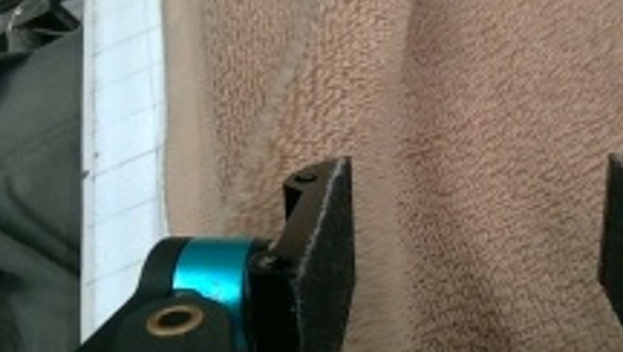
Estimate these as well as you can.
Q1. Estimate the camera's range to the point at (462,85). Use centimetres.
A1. I'd estimate 16.7 cm.

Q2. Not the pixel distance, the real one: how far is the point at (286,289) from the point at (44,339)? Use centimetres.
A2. I'd say 26.3 cm.

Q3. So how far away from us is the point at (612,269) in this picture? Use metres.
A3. The depth is 0.092 m.

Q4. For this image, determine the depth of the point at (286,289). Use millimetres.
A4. Somewhere near 73 mm.

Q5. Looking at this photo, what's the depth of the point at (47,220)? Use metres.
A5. 0.330 m, roughly.

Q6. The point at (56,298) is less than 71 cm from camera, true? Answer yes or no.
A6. yes

